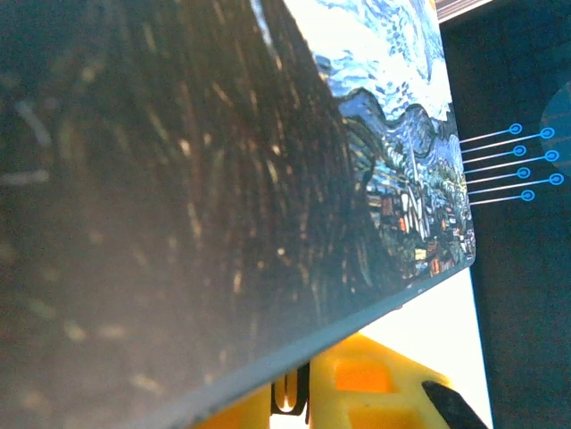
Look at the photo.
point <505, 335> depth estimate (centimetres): 54.4
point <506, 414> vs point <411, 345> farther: point <506, 414>
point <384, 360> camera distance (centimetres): 6.9
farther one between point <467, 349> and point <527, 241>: point <527, 241>
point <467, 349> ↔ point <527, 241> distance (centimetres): 22.3
